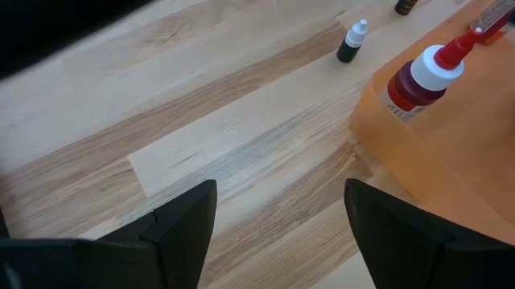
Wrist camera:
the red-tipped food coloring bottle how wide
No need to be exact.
3cm.
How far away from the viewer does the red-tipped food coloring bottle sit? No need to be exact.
18cm.
